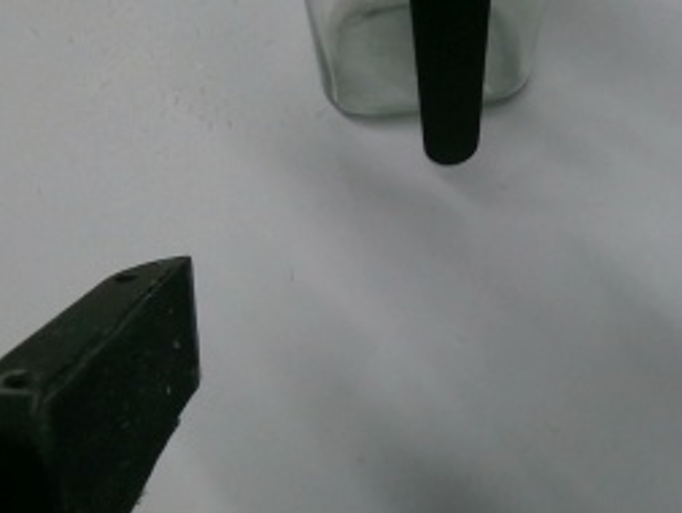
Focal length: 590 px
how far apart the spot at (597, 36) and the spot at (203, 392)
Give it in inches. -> roughly 7.2 inches
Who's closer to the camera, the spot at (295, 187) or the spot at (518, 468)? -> the spot at (518, 468)
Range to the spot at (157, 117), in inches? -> roughly 8.3 inches
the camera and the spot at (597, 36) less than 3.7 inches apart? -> no
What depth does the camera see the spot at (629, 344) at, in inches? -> roughly 5.7 inches
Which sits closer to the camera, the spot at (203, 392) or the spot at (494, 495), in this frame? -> the spot at (494, 495)
